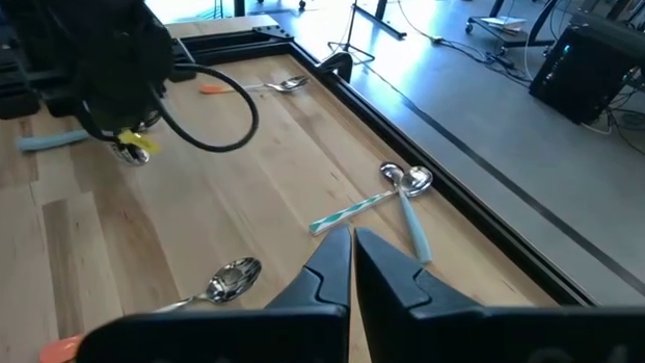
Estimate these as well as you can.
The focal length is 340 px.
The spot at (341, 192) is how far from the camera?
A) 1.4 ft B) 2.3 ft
A) 1.4 ft
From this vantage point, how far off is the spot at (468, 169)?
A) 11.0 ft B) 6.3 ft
B) 6.3 ft
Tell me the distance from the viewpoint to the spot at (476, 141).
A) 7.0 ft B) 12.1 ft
A) 7.0 ft
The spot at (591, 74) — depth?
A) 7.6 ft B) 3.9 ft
A) 7.6 ft
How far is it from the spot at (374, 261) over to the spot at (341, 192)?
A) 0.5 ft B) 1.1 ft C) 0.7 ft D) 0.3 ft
B) 1.1 ft
